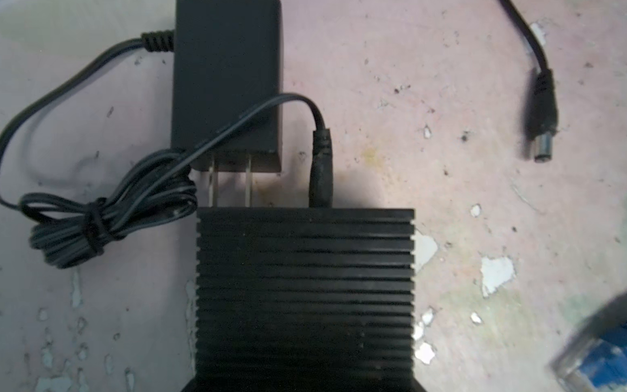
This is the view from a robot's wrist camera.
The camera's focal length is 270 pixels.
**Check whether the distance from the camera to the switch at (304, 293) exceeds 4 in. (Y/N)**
N.

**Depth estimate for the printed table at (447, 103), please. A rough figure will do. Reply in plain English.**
Roughly 5 in.

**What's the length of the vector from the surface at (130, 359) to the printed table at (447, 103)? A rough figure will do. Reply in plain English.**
Somewhere around 6 in.

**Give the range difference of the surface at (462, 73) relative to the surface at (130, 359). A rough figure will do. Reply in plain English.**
Depth difference is 1 in.

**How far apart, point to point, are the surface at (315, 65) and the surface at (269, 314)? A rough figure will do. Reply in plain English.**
I get 4 in.

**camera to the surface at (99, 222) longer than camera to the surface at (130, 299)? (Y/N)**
N.

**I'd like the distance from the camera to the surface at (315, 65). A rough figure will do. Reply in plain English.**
About 5 in from the camera.

